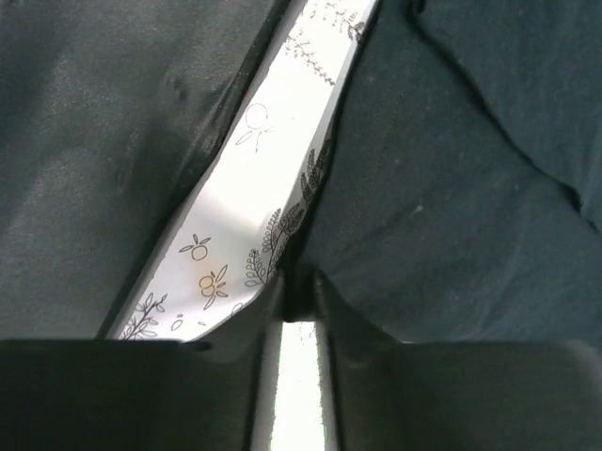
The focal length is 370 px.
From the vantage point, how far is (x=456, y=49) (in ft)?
0.462

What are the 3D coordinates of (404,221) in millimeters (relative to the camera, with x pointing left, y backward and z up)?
(-46, -164, 4)

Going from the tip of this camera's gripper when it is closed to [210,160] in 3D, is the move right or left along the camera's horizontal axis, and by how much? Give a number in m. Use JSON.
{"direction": "left", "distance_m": 0.029}

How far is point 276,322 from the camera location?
100 millimetres

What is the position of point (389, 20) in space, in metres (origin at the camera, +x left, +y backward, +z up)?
(-0.031, -0.129, 0.074)

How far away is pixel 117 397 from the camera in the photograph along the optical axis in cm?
3.1

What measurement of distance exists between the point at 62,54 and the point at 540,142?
0.653 feet

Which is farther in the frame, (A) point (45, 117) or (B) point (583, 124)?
(B) point (583, 124)

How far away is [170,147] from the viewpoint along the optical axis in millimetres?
116

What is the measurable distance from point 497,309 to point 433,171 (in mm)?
108

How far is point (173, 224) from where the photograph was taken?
4.92 inches

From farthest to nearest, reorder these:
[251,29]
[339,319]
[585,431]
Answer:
[251,29], [339,319], [585,431]

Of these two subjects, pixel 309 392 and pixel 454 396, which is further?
pixel 309 392

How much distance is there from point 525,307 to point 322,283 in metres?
0.176

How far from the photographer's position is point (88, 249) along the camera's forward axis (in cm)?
11.6

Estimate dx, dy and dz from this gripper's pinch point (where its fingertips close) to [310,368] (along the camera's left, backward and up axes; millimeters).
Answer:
(-6, -32, -49)

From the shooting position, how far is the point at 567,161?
0.193m

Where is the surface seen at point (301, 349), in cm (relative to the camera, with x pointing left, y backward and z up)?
(0.0, -17.3, -5.6)

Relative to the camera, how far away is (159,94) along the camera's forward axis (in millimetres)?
108

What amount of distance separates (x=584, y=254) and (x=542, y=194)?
3.22 inches

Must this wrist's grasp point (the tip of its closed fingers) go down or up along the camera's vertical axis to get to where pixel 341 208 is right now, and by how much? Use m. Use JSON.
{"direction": "up", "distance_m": 0.028}

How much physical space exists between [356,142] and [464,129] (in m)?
0.054

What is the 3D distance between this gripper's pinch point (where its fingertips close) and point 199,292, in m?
0.038

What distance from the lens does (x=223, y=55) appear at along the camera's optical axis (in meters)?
0.112

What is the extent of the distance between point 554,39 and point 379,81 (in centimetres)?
9.3

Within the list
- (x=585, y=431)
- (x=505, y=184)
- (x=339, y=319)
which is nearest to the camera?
(x=585, y=431)
